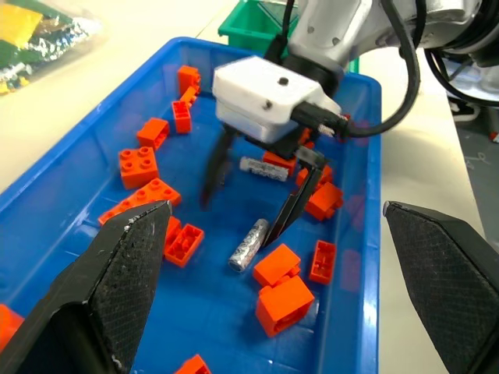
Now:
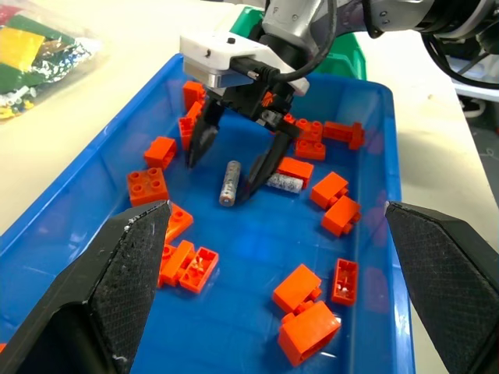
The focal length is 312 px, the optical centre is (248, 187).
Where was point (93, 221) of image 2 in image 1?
[83, 195]
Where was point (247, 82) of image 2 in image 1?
moved
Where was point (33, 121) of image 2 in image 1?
[28, 97]
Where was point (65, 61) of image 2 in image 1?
[62, 40]
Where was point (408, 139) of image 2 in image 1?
[393, 134]
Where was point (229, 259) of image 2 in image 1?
[214, 237]
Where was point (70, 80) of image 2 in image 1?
[66, 60]
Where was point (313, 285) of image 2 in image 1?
[292, 263]
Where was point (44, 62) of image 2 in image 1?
[41, 40]
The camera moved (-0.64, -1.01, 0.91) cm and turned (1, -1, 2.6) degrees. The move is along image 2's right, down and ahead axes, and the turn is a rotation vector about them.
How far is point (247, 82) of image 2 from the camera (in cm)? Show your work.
In image 1: it moved, so can't triangulate
Depth: about 22.3 cm
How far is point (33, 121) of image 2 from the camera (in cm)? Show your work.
In image 1: (28, 97)
Lens distortion: small
Corrected for the turn = (28, 97) rotated by (-1, 1, -2.6) degrees = (33, 114)
Disparity in y = 114 - 121 = -7 px, too small to triangulate
Depth: about 38.1 cm
